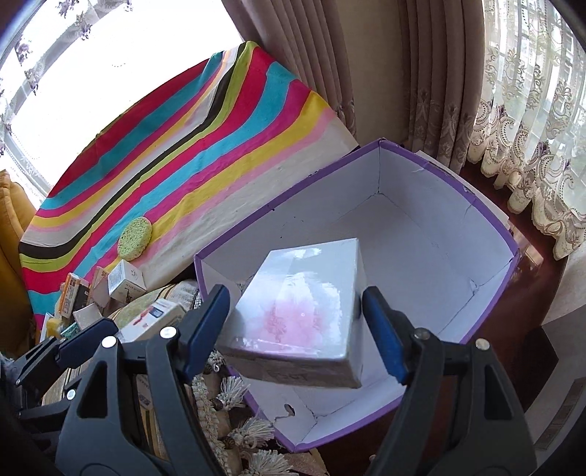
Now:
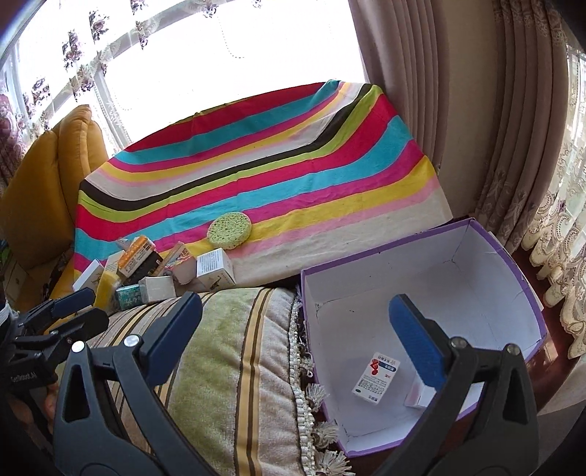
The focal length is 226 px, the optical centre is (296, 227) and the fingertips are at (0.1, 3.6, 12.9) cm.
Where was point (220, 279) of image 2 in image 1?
[128, 290]
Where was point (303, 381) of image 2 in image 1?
[217, 376]
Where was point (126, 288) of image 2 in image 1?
[68, 328]
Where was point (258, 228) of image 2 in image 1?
[157, 226]
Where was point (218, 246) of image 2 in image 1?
[124, 258]
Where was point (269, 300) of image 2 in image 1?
[168, 297]
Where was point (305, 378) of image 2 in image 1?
[215, 373]
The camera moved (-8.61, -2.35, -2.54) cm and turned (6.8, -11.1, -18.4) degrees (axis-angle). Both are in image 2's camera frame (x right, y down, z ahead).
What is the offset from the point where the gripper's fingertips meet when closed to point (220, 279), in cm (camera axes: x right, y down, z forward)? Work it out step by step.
Match in image 1: (128, 290)
Lens distortion: too large to triangulate
Depth by eye ≈ 27.4 cm
Right of the camera ≈ -9.9 cm
Down from the camera ≈ 6.6 cm
From the fingertips = (right, down, depth) - fingertips = (-9.9, 6.6, 27.4) - (0.1, 3.6, 12.9) = (-10.0, 3.0, 14.5) cm
If I closed now, would that point be between the fingertips? no
